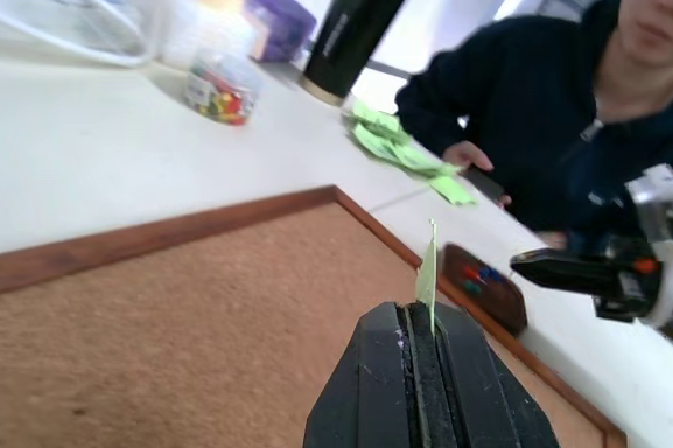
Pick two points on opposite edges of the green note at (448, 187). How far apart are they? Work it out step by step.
True span: about 5.8 cm
Edge pixels: (435, 177), (468, 204)
Span in pixels = sqrt((468 - 435)^2 + (204 - 177)^2) = 43 px
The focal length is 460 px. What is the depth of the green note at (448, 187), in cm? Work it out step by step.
Distance from the camera = focal length * true span / span in pixels = 460 * 5.8 / 43 = 62.0 cm
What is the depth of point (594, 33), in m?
0.769
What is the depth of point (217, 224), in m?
0.269
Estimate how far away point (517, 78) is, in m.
0.792
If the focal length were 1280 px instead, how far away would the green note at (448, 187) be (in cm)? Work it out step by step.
Distance from the camera = focal length * true span / span in pixels = 1280 * 5.8 / 43 = 172.7 cm
